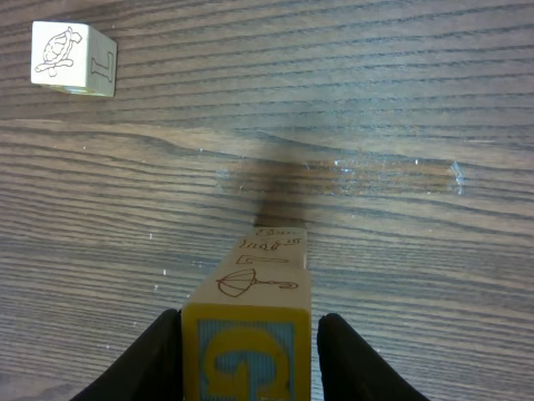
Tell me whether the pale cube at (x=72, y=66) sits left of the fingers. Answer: Yes.
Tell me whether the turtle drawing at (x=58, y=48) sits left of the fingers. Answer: Yes.
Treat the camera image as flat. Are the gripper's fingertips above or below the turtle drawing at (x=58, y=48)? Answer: Below.
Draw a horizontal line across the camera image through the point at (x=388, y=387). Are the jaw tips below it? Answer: No.
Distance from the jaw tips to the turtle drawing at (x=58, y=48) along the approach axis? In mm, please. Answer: 120 millimetres.
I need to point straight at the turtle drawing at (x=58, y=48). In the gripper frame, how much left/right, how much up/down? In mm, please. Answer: Left 101 millimetres, then up 65 millimetres.
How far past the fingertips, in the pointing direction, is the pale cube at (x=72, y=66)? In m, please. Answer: 0.116 metres.
